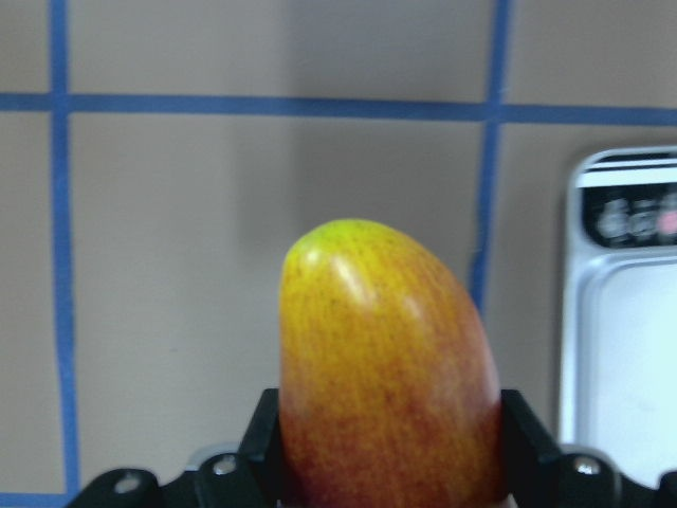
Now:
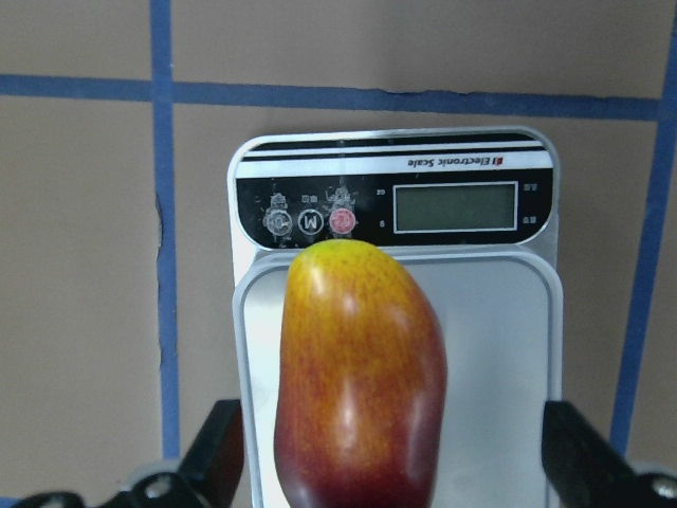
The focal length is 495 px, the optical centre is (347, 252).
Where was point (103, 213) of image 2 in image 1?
[427, 222]
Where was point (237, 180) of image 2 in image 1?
[580, 189]
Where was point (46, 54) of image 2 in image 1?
[390, 81]
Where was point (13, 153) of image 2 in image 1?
[349, 171]
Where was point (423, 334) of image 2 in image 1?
moved
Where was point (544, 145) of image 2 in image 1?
out of view
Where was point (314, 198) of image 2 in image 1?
[647, 201]
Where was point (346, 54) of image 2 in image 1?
[658, 77]
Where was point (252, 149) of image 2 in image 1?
[595, 162]
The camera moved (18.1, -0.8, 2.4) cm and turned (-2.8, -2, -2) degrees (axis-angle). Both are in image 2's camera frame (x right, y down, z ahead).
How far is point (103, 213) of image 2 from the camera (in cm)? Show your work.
Match in image 1: (427, 222)
Lens distortion: small
With the camera's turn undone = (427, 222) rotated by (2.8, 2, 2) degrees = (447, 201)
Shift in x = 447 − 103 = 344 px
Pixels from centre = 447 − 347 = 100 px
Depth = (focal length × move right − pixels from centre × move ahead) ÷ shift = (495 × 18.1 − 100 × 2.4) ÷ 344 = (8959.5 − 240) ÷ 344 = 8719.5 ÷ 344 = 25.3 cm
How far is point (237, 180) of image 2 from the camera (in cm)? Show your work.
Match in image 1: (580, 189)
Lens distortion: small
With the camera's turn undone = (580, 189) rotated by (2.8, 2, 2) degrees = (606, 172)
Shift in x = 606 − 237 = 369 px
Pixels from centre = 606 − 347 = 259 px
Depth = (focal length × move right − pixels from centre × move ahead) ÷ shift = (495 × 18.1 − 259 × 2.4) ÷ 369 = (8959.5 − 621.6) ÷ 369 = 8337.9 ÷ 369 = 22.6 cm
